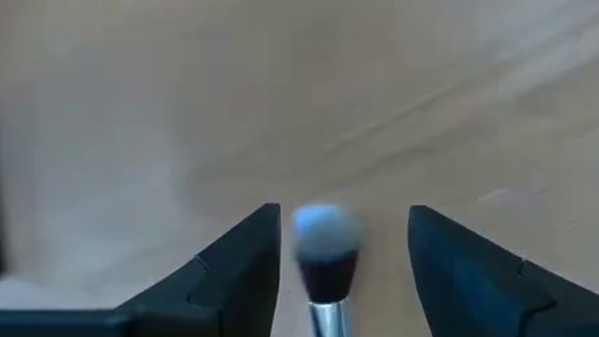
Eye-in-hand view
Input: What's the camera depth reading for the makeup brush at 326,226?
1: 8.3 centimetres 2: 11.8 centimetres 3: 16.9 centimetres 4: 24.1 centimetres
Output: 2
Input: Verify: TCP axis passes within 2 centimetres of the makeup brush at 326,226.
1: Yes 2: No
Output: 1
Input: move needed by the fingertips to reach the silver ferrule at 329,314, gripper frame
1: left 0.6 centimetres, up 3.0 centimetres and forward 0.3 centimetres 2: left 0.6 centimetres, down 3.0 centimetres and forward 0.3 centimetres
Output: 2
